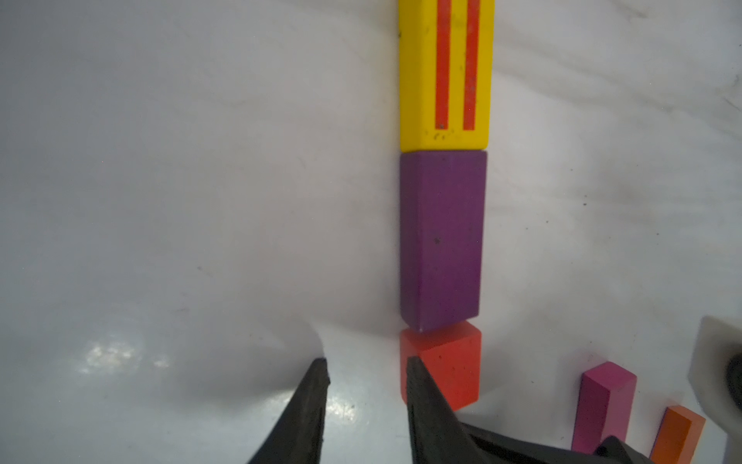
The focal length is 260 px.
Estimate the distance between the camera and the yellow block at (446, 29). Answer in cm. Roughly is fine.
8 cm
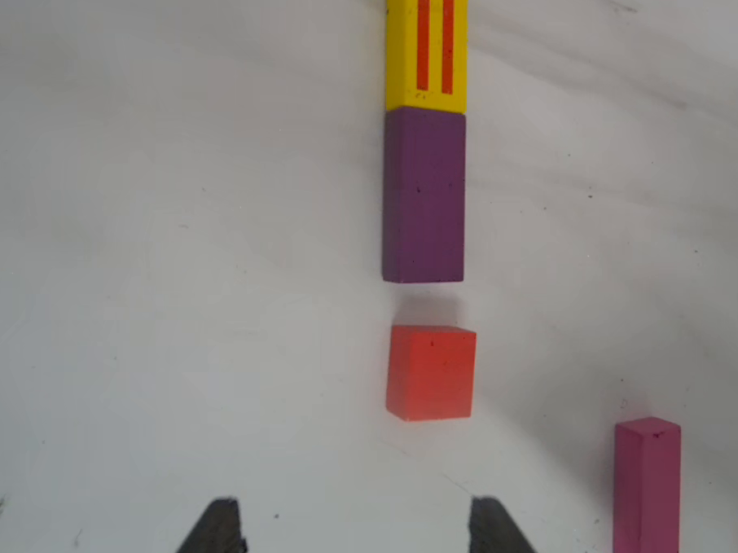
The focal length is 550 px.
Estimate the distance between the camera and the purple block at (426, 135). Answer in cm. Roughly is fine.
20 cm
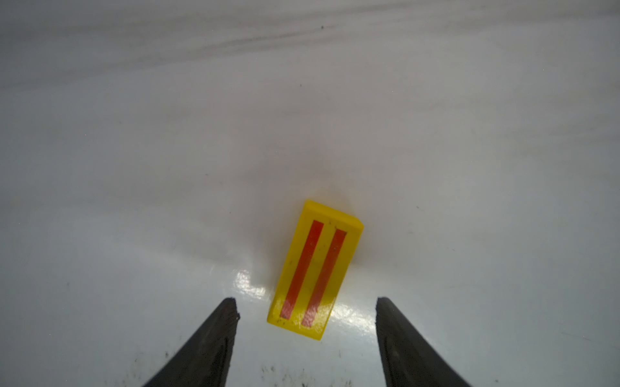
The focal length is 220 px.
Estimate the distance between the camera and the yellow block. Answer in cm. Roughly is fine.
10 cm
